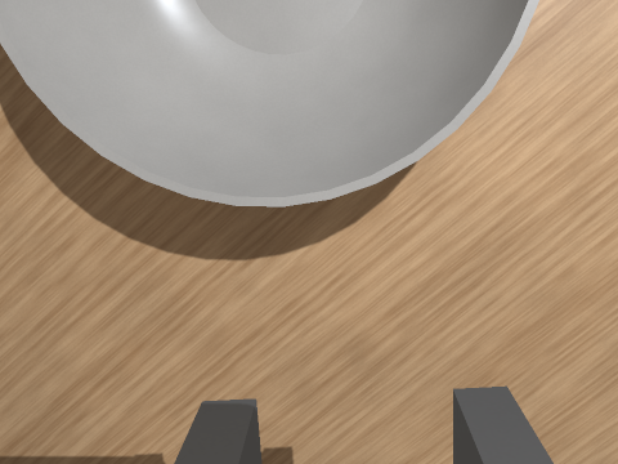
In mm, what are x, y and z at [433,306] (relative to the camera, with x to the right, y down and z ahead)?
(53, 32, 246)

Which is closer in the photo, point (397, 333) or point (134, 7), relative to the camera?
point (134, 7)

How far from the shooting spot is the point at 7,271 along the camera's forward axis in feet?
0.841

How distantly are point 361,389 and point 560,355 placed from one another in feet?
0.288

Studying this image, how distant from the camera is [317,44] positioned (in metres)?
0.223

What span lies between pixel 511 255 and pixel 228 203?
123 mm

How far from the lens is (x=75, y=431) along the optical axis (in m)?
0.270

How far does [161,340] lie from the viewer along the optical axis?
258mm

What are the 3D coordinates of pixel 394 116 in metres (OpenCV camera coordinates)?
(0.029, -0.040, 0.200)

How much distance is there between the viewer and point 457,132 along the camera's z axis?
9.05 inches

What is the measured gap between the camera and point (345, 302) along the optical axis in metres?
0.248

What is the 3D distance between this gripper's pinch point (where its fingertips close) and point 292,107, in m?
0.142

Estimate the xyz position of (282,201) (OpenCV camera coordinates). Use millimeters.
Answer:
(-8, -10, 184)

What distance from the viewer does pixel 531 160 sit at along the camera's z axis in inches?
9.05

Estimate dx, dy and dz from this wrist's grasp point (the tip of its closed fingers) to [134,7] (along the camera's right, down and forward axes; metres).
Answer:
(-0.072, -0.120, 0.110)

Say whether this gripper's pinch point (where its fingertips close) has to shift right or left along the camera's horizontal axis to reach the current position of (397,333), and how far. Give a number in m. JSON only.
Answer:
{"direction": "right", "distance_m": 0.029}

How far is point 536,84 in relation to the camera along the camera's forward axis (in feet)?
0.734

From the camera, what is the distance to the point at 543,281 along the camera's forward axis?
24.0 centimetres

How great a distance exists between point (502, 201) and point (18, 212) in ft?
0.657

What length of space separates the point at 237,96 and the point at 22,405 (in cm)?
17.1

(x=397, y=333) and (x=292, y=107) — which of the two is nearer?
(x=292, y=107)
